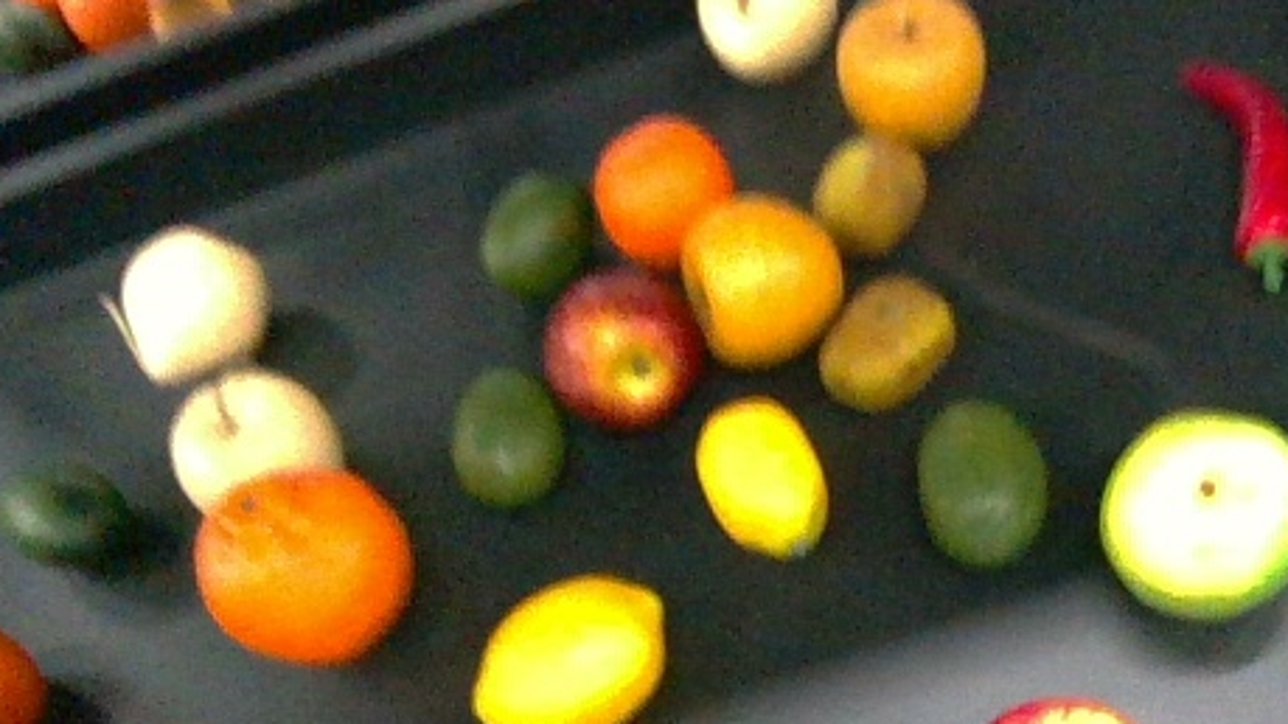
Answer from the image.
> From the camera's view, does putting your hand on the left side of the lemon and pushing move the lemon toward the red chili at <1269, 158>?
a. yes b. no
a
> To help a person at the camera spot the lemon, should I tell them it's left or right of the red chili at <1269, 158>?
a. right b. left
b
